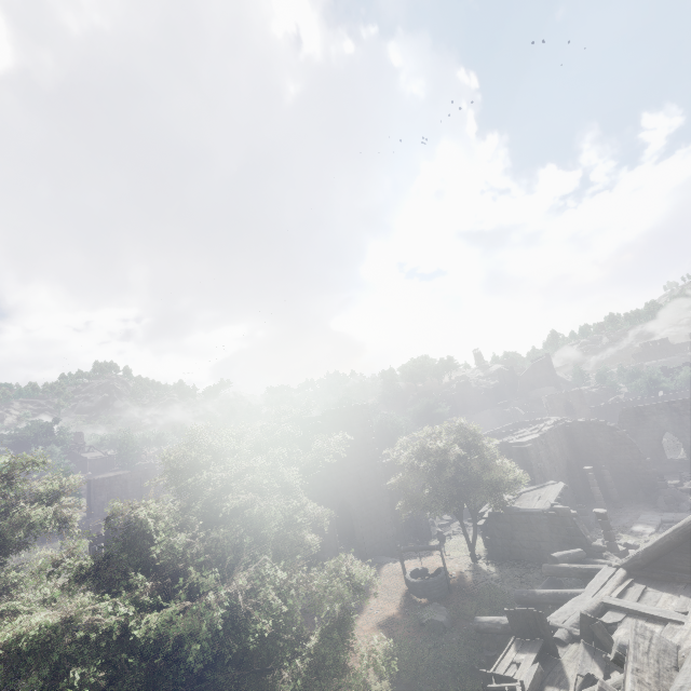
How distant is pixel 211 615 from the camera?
4820mm

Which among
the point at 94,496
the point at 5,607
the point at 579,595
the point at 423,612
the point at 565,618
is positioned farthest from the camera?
the point at 94,496

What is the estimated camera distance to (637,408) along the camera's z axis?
1463 inches

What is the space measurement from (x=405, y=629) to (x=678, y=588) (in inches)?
354

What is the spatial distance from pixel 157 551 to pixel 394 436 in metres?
33.0

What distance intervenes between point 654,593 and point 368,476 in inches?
627

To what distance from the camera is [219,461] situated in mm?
12039

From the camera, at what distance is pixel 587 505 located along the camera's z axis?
30.4 m

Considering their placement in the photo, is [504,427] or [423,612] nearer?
[423,612]

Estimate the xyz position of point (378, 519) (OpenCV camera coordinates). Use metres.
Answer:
(2.24, 11.87, 23.52)

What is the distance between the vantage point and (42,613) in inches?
214

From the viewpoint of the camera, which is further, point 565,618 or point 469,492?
point 469,492

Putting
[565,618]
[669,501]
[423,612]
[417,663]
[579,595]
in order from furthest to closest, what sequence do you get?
[669,501] → [423,612] → [417,663] → [579,595] → [565,618]

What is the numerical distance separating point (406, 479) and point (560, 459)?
2121cm

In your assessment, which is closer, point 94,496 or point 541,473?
point 541,473

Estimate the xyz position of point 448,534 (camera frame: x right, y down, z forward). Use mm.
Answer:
(8216, 15099, 27531)

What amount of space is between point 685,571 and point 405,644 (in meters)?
8.99

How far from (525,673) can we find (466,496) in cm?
1149

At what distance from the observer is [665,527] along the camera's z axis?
23.8 metres

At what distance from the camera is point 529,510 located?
59.1 ft

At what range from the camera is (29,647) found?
5.26 m

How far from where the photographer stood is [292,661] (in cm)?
720

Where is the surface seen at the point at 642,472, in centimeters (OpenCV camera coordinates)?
(2537, 1082, 2947)
